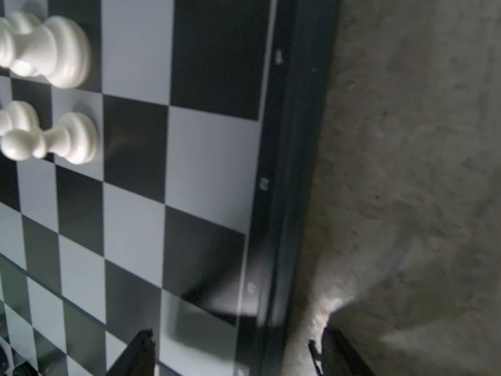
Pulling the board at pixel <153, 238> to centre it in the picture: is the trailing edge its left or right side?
left
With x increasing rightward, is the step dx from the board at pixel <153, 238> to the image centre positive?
yes
